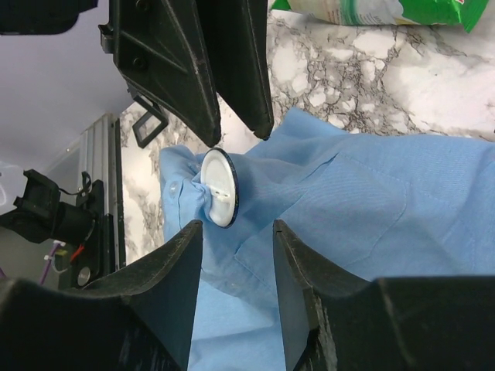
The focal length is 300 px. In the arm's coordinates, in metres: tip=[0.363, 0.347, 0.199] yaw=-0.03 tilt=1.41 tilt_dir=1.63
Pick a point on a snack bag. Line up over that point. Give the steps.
Snack bag: pixel (339, 11)
Going straight down, the gripper lands at: (237, 227)
Offset right in the picture ~ 0.067 m
Offset up in the picture ~ 0.346 m
Picture right, in the arm's axes = (cos(yaw), sin(yaw)) = (cos(-0.03), sin(-0.03)) = (1.000, -0.030)
Picture up, in the arm's axes = (-sin(yaw), cos(yaw)) = (0.030, 1.000)
Move = offset right * picture right + offset up * picture up = 0.067 * (1.000, -0.030) + 0.346 * (0.030, 1.000) = (0.077, 0.344) m
New position = tip + move = (0.363, 0.347) + (0.077, 0.344) = (0.440, 0.691) m
Length of the move = sqrt(0.077**2 + 0.344**2) = 0.353 m
Lined up already (within 0.02 m)? 0.353 >= 0.02, so no
